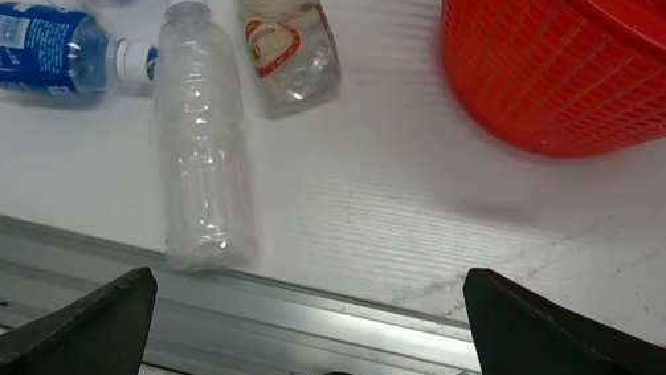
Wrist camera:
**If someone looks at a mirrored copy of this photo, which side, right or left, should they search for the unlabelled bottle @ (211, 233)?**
Right.

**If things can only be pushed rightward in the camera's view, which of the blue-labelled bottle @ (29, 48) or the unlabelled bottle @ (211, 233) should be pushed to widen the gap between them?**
The unlabelled bottle.

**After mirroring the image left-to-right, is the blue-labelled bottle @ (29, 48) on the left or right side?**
Right.

